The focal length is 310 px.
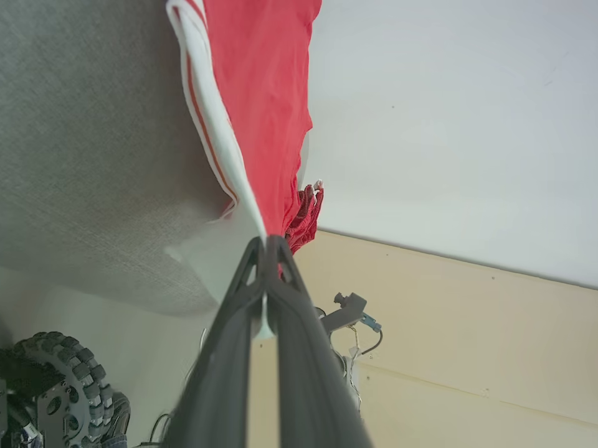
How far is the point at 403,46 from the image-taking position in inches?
27.44

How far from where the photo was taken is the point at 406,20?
64.6cm

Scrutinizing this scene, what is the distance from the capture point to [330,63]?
2.441ft

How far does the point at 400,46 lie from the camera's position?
27.56 inches

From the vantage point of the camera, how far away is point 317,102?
0.841m

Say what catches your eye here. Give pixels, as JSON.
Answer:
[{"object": "pale wooden panel", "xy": [484, 336]}]
